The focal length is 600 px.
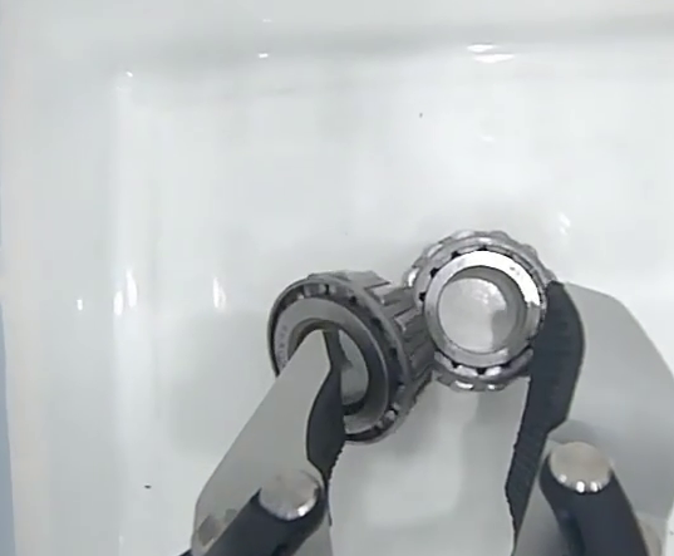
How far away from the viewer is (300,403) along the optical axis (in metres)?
0.105

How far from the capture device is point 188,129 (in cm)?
16.0

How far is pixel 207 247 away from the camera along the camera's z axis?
0.157 m

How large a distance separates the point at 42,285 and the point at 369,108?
0.094 m

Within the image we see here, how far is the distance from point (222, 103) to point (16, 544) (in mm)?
125

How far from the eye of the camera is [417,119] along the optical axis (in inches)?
5.90

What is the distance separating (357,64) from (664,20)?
0.075 metres

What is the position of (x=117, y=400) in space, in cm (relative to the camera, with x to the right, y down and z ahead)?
(-5.6, 3.1, 15.8)

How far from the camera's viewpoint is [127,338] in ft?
0.520

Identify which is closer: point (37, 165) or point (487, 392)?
point (487, 392)

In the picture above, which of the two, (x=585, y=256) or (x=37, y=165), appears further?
(x=37, y=165)

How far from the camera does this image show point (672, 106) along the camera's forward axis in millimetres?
138

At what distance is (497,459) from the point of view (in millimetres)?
140

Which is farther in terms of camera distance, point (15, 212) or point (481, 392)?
point (15, 212)

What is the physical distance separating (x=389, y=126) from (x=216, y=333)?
0.067 meters

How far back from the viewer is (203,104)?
6.30 inches

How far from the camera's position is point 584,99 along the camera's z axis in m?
0.142

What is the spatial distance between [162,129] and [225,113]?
0.017 m

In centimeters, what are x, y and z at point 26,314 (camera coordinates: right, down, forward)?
(-7.9, 0.9, 16.3)

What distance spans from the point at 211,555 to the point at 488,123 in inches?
4.48

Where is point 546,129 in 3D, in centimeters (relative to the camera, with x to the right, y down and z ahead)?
(5.0, -3.6, 14.4)
